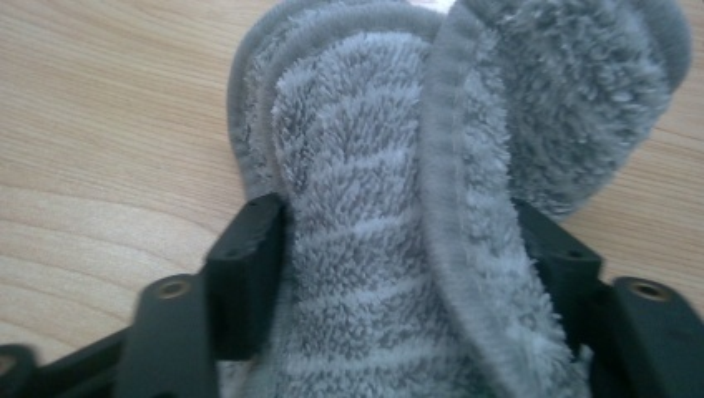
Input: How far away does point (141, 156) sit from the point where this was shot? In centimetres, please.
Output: about 12.7 cm
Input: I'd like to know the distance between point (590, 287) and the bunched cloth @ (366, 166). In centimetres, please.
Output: about 4.9 cm
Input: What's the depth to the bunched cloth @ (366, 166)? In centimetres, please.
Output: about 7.4 cm
